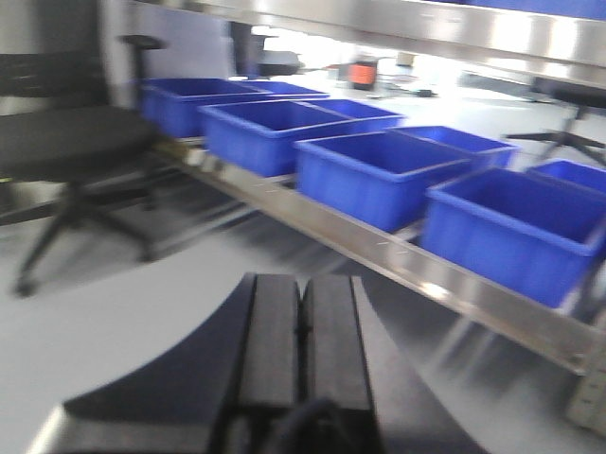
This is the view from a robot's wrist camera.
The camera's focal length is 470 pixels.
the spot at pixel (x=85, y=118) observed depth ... 1.53 m
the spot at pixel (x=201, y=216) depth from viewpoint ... 1.97 m
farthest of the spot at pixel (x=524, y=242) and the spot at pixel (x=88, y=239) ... The spot at pixel (x=88, y=239)
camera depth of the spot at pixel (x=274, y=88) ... 2.12 m
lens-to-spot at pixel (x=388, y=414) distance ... 0.07 m
